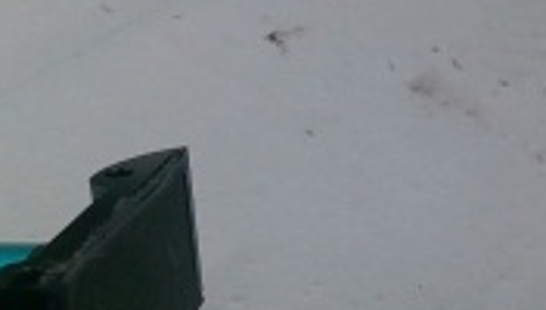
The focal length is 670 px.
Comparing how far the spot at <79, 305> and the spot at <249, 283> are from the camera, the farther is the spot at <249, 283>.
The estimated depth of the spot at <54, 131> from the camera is 20 centimeters.
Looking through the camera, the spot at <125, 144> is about 19 centimeters away.
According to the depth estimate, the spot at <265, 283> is 16 centimeters from the camera.
